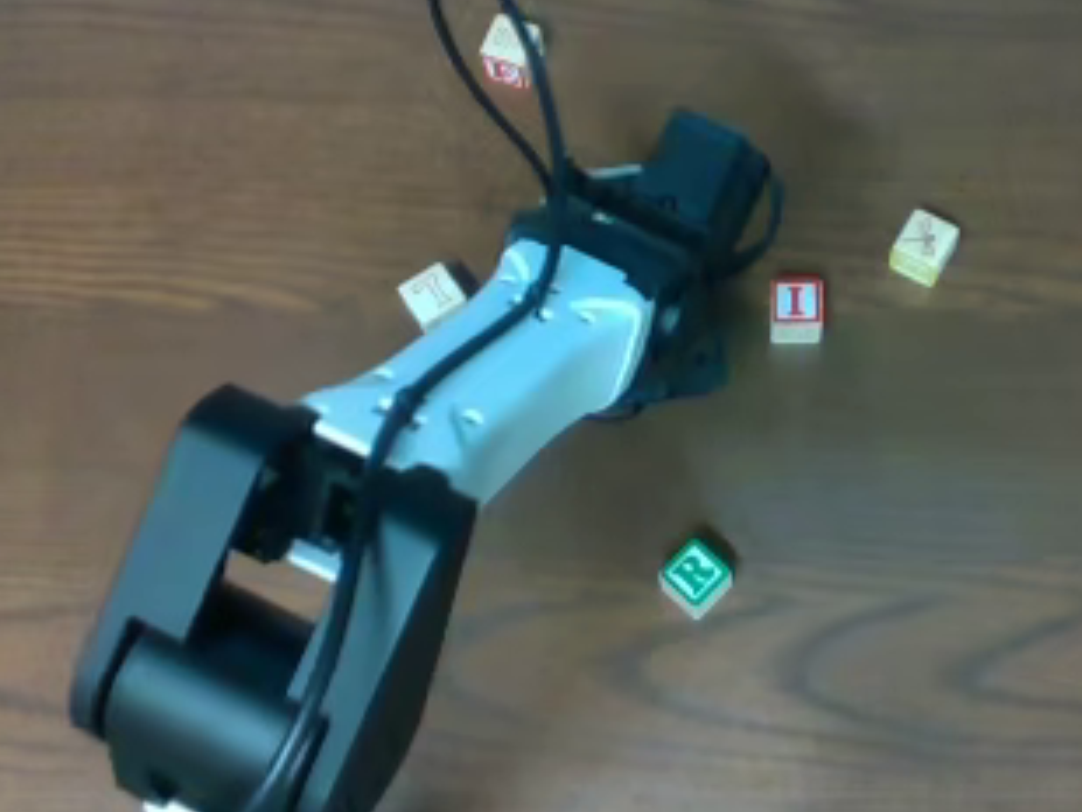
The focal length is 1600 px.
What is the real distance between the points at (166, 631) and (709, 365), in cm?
40.4
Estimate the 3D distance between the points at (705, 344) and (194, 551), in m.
0.400
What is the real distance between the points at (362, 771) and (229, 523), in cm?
8.8
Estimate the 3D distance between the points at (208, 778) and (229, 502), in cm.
8.6
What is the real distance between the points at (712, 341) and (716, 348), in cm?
0.4
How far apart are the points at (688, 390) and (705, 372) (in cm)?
1.3
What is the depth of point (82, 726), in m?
0.500
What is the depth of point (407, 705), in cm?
51.5
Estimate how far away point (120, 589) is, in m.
0.488
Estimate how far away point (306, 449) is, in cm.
50.2
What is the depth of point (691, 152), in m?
0.732
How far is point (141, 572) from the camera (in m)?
0.487
